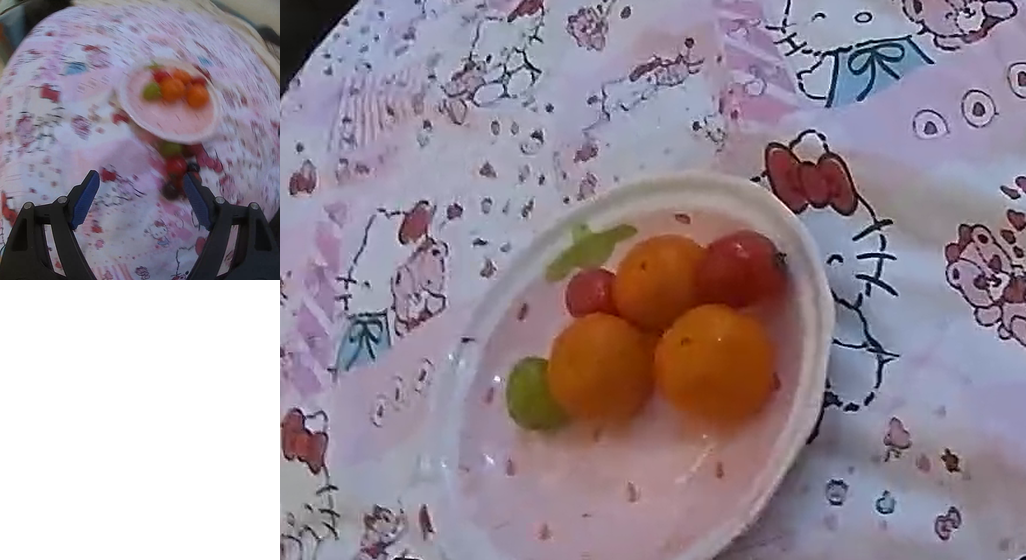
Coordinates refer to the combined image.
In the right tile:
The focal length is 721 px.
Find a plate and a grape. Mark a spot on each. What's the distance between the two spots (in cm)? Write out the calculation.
Plate: at (634, 521), depth ≈ 27.4 cm
Grape: at (536, 395), depth ≈ 30.3 cm
Offset across the image ≈ 6.6 cm
Depth offset = 30.3 − 27.4 = 2.9 cm
Total distance = √(offset across the image² + depth offset²) = √(6.6² + 2.9²) = 7.2 cm
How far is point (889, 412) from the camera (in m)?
0.229
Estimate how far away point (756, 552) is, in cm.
24.0
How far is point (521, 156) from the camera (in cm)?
40.6
